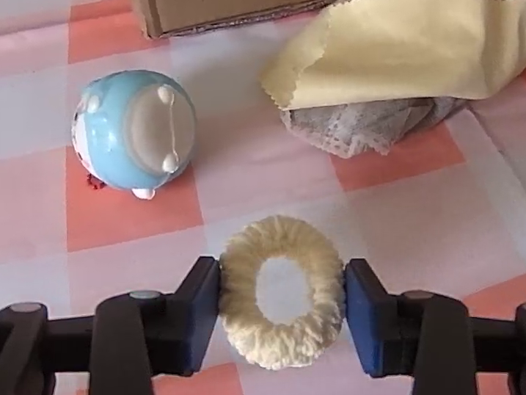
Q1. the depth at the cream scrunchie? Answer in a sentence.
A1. The depth is 0.133 m.

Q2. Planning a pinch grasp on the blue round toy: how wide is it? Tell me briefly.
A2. roughly 0.045 m

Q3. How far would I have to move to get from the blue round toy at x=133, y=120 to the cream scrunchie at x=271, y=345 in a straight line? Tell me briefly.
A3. Roughly 0.092 m in a straight line.

